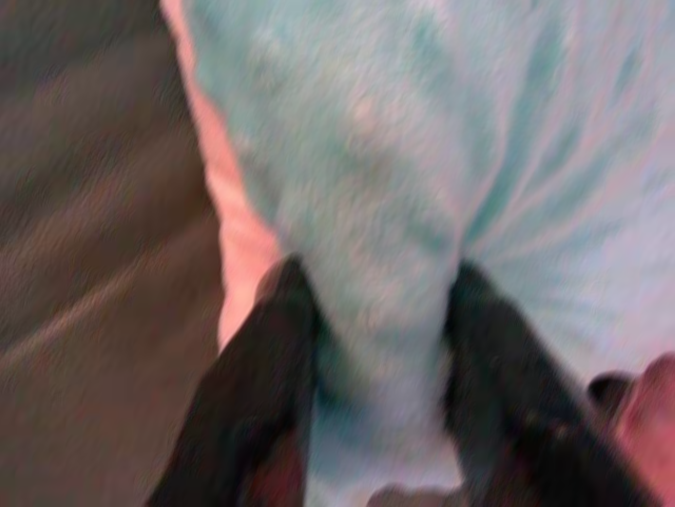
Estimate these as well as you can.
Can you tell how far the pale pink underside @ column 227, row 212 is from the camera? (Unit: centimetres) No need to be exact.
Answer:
11 cm
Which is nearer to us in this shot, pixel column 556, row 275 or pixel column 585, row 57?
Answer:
Pixel column 585, row 57
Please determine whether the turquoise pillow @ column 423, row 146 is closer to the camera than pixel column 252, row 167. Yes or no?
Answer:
Yes
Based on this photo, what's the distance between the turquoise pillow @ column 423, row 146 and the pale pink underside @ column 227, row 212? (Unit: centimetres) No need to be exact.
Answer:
6 cm
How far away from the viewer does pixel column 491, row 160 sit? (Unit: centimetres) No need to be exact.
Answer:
7 cm
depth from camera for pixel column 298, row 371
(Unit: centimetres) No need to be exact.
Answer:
6 cm
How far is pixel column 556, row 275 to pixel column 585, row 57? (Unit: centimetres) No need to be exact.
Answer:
6 cm
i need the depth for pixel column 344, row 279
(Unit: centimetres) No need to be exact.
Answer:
7 cm
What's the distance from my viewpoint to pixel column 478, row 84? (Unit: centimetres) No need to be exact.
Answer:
7 cm
